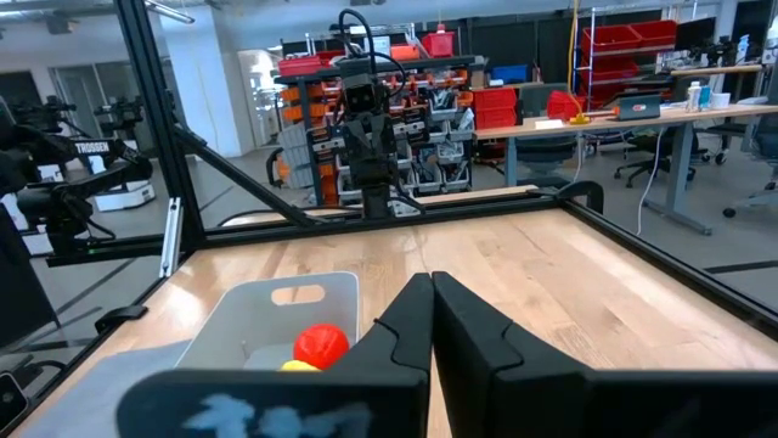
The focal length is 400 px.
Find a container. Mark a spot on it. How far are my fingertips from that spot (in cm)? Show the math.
Where the fingertips would meet: at (429, 288), depth ≈ 10.9 cm
Container: at (252, 329), depth ≈ 41.8 cm
Ahead = object depth - fingertip depth = 41.8 - 10.9 = 30.9 cm
Right of the fingertips ≈ -15.8 cm
Down from the fingertips ≈ 9.6 cm
Total distance = √(ahead² + right² + down²) = √(30.9² + (-15.8)² + 9.6²) = 36.0 cm
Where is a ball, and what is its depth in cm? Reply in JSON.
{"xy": [322, 341], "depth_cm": 37.5}
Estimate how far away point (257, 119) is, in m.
5.10
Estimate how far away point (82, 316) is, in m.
2.28
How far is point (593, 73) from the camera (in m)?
3.67
